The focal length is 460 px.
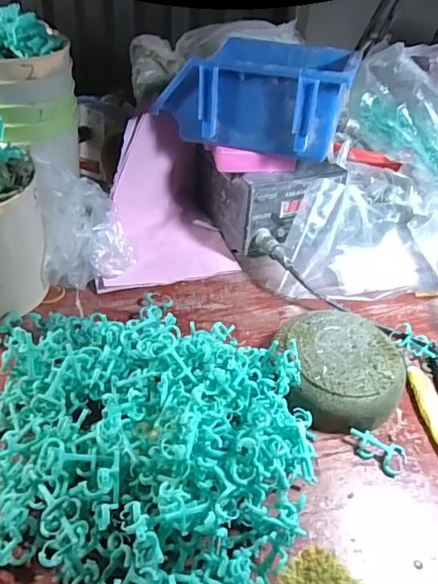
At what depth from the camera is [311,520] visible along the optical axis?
0.300 metres

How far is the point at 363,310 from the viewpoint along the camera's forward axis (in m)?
0.455

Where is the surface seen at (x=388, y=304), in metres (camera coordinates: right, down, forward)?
(0.170, 0.013, 0.465)

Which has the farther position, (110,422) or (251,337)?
(251,337)

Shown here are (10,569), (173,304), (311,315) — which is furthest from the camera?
(173,304)

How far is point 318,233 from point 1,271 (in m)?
0.291

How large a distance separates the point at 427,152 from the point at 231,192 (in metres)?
0.255

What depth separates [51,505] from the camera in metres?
0.269

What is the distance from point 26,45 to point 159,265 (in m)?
0.220

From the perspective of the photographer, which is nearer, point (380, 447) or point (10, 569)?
point (10, 569)

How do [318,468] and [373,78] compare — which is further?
[373,78]

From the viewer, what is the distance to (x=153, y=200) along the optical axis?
0.506 metres

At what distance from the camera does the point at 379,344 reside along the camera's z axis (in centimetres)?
37.5

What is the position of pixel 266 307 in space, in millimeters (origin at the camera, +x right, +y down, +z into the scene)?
(46, 15, 448)

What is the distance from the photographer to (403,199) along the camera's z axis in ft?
1.696

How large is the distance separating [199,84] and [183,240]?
16.0cm

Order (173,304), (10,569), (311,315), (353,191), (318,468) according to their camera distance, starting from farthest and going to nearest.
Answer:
(353,191) > (173,304) > (311,315) > (318,468) > (10,569)

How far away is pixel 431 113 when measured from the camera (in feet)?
1.738

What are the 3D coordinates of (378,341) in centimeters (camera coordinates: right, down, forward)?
(13.0, 4.0, 37.7)

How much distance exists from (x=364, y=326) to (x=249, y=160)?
0.192 m

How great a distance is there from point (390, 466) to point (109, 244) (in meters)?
0.303

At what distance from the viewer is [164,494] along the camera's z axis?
0.254 m

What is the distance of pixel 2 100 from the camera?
37.9 cm
